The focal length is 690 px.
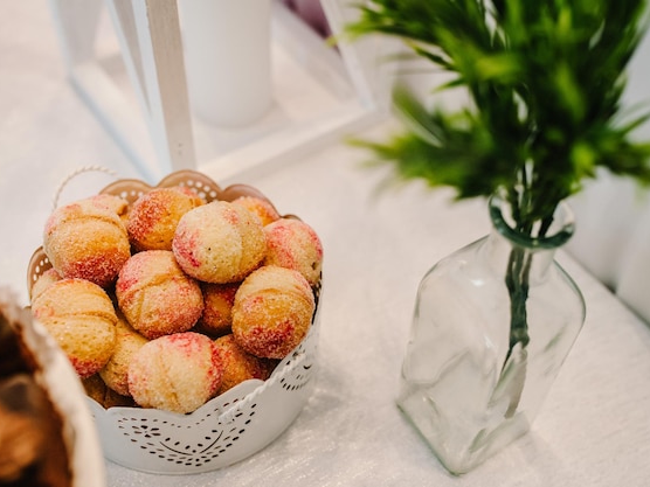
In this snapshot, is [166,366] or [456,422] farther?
[456,422]

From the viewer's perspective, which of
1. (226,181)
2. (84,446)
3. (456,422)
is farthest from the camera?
(226,181)

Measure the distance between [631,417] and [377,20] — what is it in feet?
1.67

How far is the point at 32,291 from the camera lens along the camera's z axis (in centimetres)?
59

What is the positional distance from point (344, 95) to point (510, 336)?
0.60 meters

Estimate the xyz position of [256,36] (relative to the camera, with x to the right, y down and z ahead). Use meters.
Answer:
(-0.09, -0.26, 0.88)

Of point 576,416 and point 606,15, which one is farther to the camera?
point 576,416

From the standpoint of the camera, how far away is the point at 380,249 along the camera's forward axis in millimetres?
837

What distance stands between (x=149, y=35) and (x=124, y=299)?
0.94 feet

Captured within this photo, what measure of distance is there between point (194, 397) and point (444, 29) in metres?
0.32

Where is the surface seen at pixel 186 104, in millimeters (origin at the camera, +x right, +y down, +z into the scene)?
(-154, -154, 766)

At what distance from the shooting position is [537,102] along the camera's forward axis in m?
0.34

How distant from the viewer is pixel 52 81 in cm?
103

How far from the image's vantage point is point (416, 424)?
0.67m

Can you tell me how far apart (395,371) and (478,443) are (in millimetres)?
129

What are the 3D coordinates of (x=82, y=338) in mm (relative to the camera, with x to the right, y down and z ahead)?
(-180, 70, 513)

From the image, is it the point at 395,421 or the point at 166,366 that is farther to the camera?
the point at 395,421

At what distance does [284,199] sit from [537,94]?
57cm

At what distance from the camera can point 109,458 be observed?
63 centimetres

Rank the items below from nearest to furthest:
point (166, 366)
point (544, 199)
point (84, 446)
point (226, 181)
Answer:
point (84, 446) → point (544, 199) → point (166, 366) → point (226, 181)

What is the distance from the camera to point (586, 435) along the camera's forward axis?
0.67 meters

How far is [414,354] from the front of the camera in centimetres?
65

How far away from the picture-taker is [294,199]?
886 millimetres
